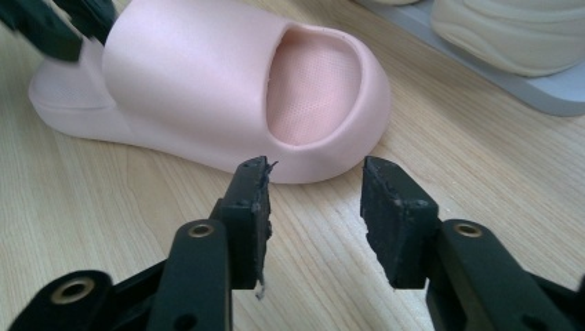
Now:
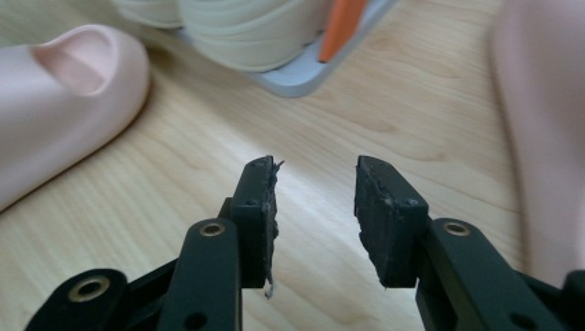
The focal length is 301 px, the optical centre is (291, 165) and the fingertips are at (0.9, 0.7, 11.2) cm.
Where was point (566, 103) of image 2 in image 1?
out of view
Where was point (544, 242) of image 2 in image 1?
out of view
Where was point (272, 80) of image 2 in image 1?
[541, 89]
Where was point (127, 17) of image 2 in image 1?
out of view
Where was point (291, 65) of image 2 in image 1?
[568, 75]
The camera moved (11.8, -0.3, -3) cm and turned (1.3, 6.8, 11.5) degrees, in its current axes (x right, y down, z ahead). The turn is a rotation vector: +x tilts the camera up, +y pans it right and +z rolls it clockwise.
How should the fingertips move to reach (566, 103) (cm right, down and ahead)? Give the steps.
In image 1: out of view, so can't triangulate
Depth by eye ≈ 14.8 cm
Right of the camera ≈ 13.7 cm
Down from the camera ≈ -3.1 cm
Offset = (right, down, depth) - fingertips = (13.7, -3.1, 14.8) - (0.9, 0.7, 11.2) = (12.8, -3.8, 3.6) cm
If I closed now, would that point be between the fingertips? no
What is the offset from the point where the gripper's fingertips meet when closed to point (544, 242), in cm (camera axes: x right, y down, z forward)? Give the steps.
In image 1: out of view, so can't triangulate
Depth by eye ≈ 13.7 cm
Right of the camera = (x - centre x) · depth / focal length = (544 - 291) · 13.7 / 301 = 11.5 cm
Down from the camera = (y - centre y) · depth / focal length = (242 - 165) · 13.7 / 301 = 3.5 cm
Offset = (right, down, depth) - fingertips = (11.5, 3.5, 13.7) - (0.9, 0.7, 11.2) = (10.6, 2.8, 2.5) cm
If I closed now, would that point be between the fingertips? no
